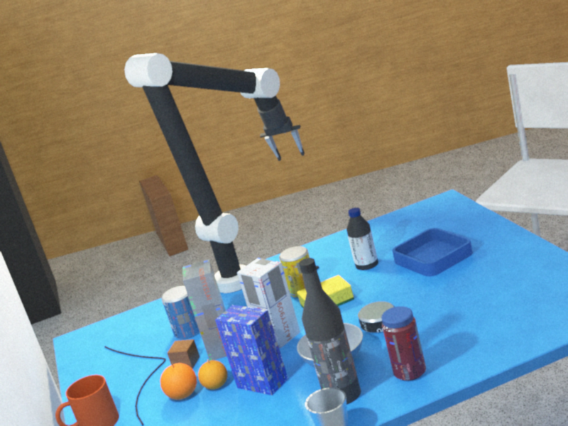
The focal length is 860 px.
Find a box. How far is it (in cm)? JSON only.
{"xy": [252, 349], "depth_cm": 172.7}
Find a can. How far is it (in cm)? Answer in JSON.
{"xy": [373, 316], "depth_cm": 187.9}
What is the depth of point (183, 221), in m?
5.037
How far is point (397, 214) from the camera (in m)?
2.427
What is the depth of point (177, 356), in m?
1.926
